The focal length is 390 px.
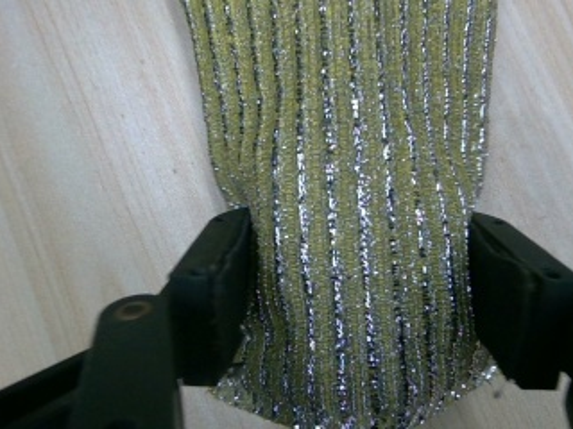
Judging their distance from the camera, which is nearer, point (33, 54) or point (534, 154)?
point (534, 154)

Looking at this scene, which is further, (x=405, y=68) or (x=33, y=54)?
(x=33, y=54)

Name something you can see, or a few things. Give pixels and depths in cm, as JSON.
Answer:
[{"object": "sponge", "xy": [344, 179], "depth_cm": 8.1}]

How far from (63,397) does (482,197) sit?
0.363ft

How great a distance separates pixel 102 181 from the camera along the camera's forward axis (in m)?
0.125

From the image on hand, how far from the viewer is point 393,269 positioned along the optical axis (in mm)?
80

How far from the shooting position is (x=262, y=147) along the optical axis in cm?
8.6

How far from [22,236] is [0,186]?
0.017 meters

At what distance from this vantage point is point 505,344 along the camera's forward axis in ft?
0.236

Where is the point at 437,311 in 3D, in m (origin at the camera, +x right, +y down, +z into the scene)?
(0.032, 0.021, 0.081)

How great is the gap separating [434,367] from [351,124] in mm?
55

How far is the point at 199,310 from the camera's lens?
7.2 centimetres

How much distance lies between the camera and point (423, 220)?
0.080 m

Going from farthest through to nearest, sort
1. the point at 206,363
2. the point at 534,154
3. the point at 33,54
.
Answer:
the point at 33,54 → the point at 534,154 → the point at 206,363

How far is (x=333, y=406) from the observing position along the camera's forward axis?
0.082m

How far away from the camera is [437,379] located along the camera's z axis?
82 mm

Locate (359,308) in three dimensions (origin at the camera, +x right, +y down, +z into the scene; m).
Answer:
(0.015, 0.020, 0.080)

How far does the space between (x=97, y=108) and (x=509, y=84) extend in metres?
0.127
